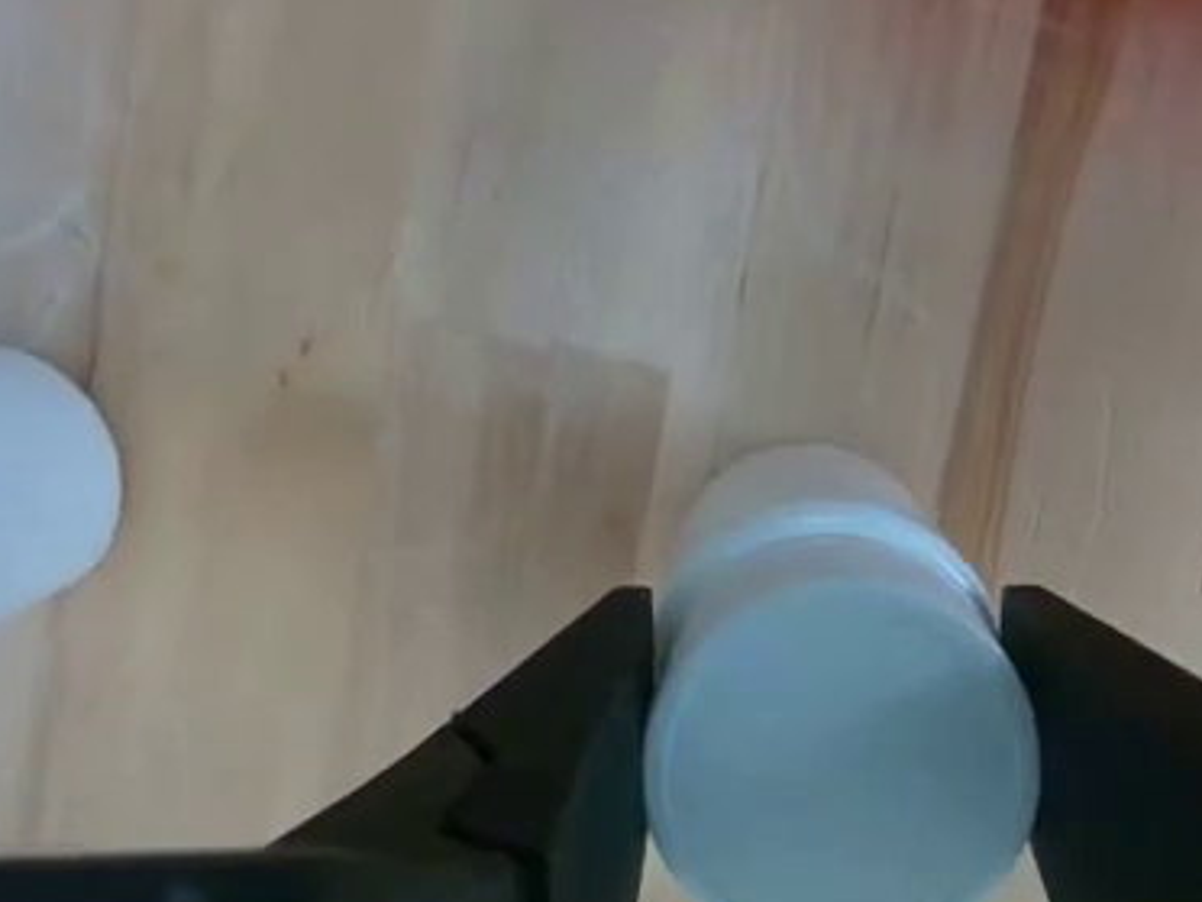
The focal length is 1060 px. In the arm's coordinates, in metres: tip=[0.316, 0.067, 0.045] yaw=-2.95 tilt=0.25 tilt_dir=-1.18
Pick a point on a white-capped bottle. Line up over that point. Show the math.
White-capped bottle: pixel (841, 748)
Going straight down, the gripper lands at: (850, 650)
Offset right in the picture ≈ -0.002 m
Offset up in the picture ≈ -0.004 m
Picture right, in the arm's axes = (cos(yaw), sin(yaw)) = (cos(-2.95), sin(-2.95)) = (-0.982, -0.190)
Picture up, in the arm's axes = (-sin(yaw), cos(yaw)) = (0.190, -0.982)
Move = offset right × picture right + offset up × picture up = -0.002 × (-0.982, -0.190) + (-0.004) × (0.190, -0.982) = (0.001, 0.004) m
New position = tip + move = (0.316, 0.067) + (0.001, 0.004) = (0.317, 0.071) m
Length of the move = √(0.001² + 0.004²) = 0.004 m
Already lined up (within 0.02 m)? 0.004 < 0.02, so yes
